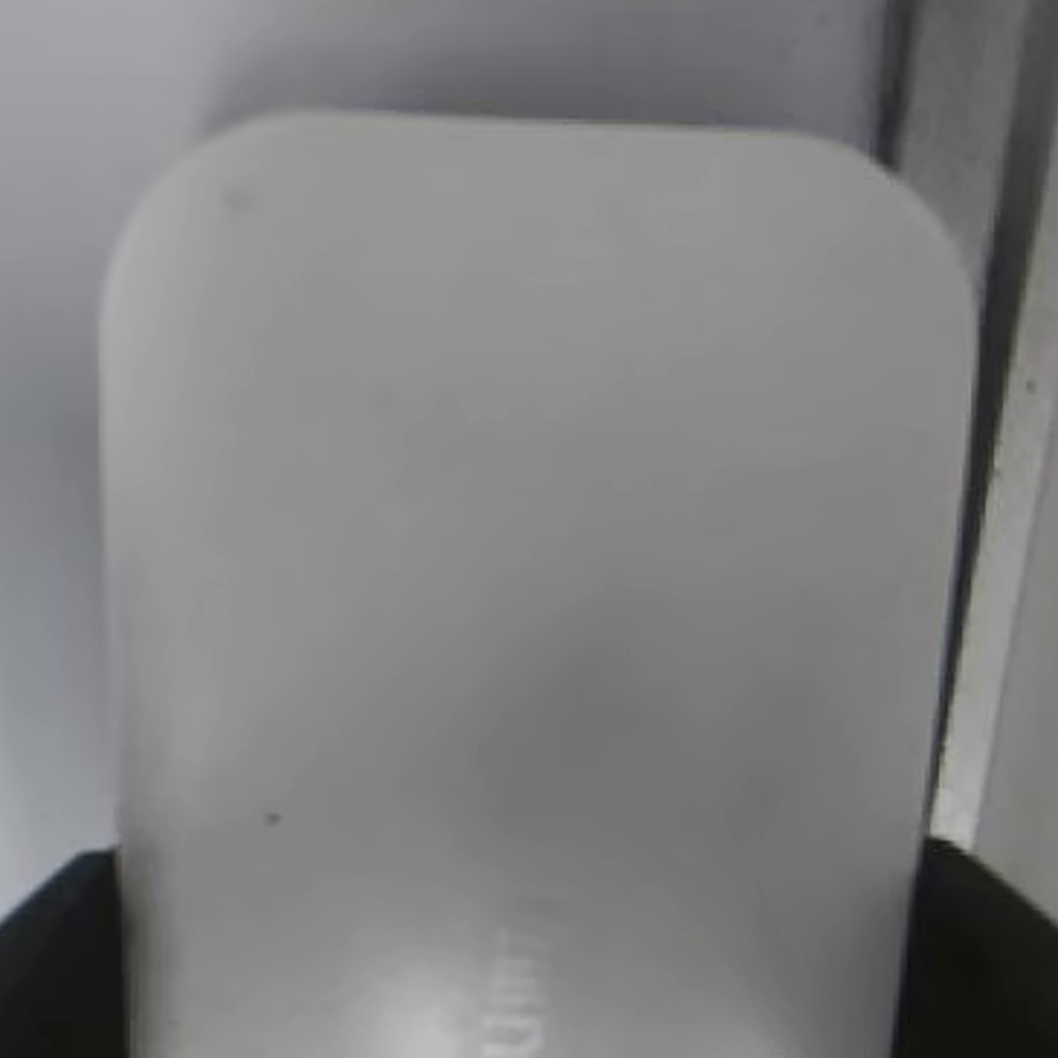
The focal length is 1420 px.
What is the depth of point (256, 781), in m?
0.10
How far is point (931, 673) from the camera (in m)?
0.11
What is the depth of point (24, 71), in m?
0.12
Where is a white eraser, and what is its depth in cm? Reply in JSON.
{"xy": [531, 581], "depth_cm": 10.1}
